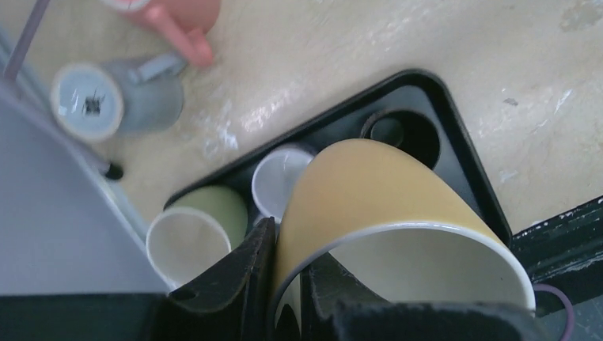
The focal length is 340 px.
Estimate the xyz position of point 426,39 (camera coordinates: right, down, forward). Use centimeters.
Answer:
(12.5, -13.1, 33.7)

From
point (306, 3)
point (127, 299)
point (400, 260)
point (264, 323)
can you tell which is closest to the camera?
point (127, 299)

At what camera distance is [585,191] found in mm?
361

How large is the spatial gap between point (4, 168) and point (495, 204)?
52.0 centimetres

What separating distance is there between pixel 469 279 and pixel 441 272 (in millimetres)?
16

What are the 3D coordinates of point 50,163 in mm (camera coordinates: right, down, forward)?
(-303, -9, 410)

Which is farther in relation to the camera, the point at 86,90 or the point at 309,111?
the point at 309,111

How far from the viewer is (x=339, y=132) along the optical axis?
36.7 cm

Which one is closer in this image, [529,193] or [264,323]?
[264,323]

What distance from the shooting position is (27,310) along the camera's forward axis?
3.2 cm

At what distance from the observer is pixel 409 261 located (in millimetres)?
156

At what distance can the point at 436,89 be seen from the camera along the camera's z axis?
0.335 m

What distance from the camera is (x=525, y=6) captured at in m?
0.320

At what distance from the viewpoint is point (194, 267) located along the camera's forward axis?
0.329 m

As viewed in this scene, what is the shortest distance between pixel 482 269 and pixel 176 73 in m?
0.341

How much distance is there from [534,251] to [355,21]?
0.324m

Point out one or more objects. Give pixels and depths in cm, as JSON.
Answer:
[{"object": "pale green mug", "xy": [195, 231], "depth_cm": 33.7}]

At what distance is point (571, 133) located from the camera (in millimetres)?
346
